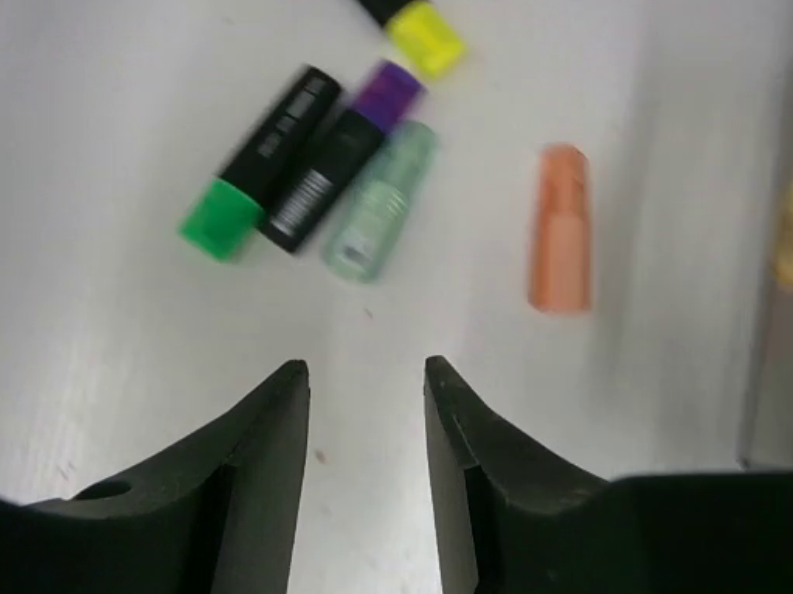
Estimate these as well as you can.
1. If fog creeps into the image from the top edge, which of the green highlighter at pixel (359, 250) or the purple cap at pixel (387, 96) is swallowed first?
The purple cap
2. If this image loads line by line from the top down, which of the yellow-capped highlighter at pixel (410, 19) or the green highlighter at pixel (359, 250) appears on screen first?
The yellow-capped highlighter
